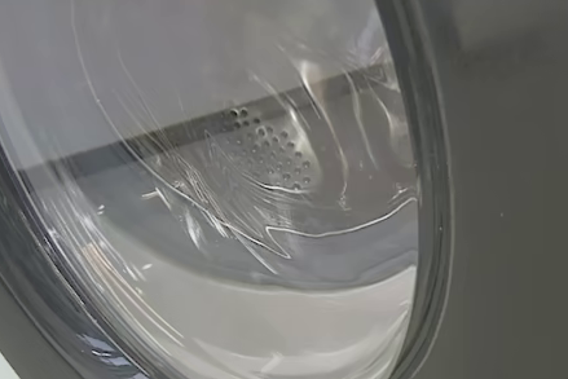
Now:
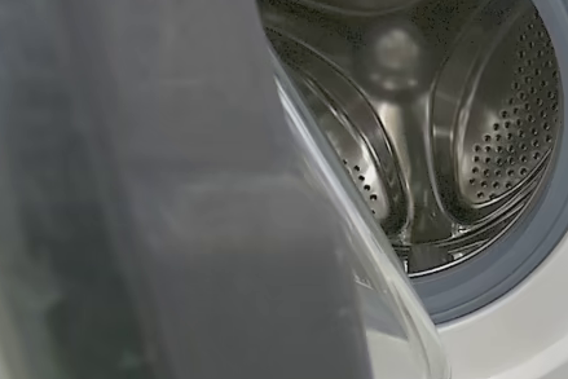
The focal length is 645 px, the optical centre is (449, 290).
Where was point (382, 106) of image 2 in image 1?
[302, 67]
